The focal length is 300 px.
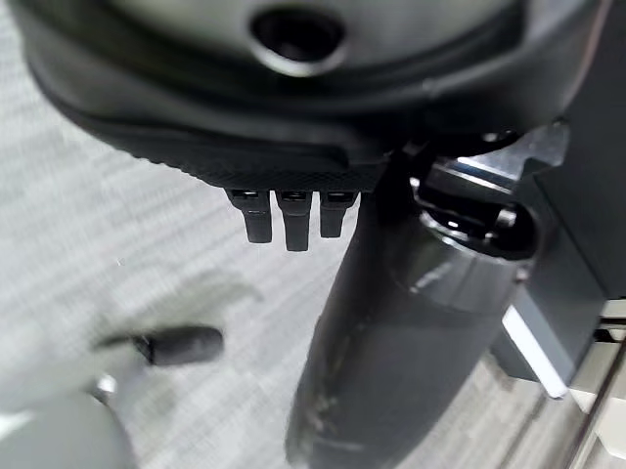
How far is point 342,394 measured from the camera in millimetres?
104

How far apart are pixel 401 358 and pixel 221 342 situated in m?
0.578

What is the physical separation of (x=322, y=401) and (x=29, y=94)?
0.779 meters

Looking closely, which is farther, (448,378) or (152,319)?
(152,319)

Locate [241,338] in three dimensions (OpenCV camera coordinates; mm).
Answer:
(-182, 194, 621)

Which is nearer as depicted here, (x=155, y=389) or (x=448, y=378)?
(x=448, y=378)

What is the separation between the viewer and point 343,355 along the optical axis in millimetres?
98

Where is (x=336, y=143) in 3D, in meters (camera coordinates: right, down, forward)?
(0.002, -0.023, 0.066)

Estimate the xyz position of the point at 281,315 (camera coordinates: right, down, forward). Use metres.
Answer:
(-0.105, 0.155, 0.662)

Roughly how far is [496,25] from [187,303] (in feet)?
2.112

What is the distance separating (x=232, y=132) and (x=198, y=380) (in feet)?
2.085

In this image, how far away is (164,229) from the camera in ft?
1.951

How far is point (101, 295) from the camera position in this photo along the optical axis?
1.770 feet

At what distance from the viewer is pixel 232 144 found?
0.066 metres

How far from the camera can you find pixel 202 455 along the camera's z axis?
1.857 ft

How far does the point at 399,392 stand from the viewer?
92 millimetres

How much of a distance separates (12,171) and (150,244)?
0.833 feet

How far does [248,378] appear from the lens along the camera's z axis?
2.025ft

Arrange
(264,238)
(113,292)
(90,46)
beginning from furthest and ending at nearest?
(113,292)
(264,238)
(90,46)

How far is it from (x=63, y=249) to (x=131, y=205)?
0.438ft

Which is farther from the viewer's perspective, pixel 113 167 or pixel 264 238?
pixel 113 167

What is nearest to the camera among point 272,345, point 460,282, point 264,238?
point 460,282

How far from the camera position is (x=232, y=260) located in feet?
2.090
